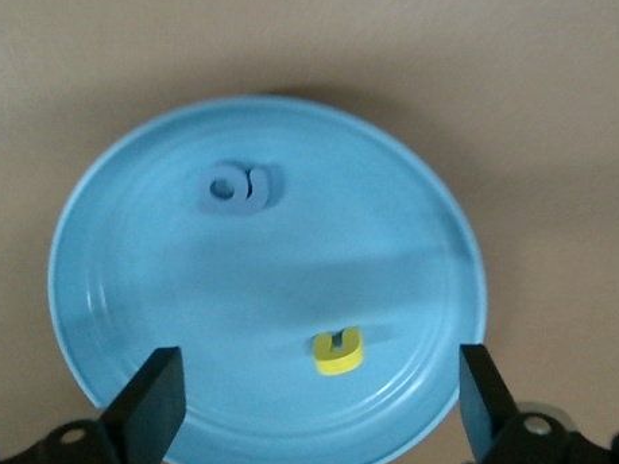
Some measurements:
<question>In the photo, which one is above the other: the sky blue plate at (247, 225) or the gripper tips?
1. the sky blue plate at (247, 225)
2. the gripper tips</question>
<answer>1.</answer>
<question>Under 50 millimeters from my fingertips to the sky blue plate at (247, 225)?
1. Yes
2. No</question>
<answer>2.</answer>
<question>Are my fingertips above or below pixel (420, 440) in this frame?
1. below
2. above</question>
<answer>2.</answer>
